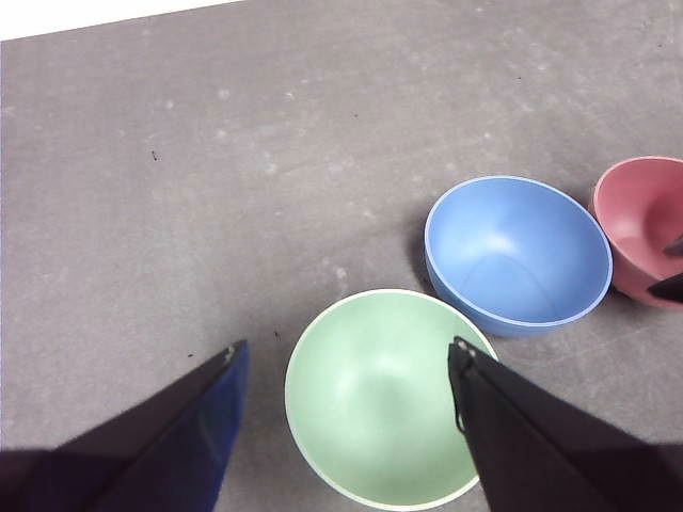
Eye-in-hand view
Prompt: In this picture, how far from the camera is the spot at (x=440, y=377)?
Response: approx. 37.7 centimeters

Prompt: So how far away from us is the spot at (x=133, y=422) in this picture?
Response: approx. 8.7 centimeters

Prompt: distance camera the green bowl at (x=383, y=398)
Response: approx. 38.4 centimeters

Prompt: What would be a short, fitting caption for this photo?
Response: Three colourful bowls on a grey surface

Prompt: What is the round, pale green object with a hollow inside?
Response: a bowl

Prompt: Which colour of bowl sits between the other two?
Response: the blue one

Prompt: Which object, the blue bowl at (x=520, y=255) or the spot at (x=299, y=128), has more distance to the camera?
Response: the spot at (x=299, y=128)

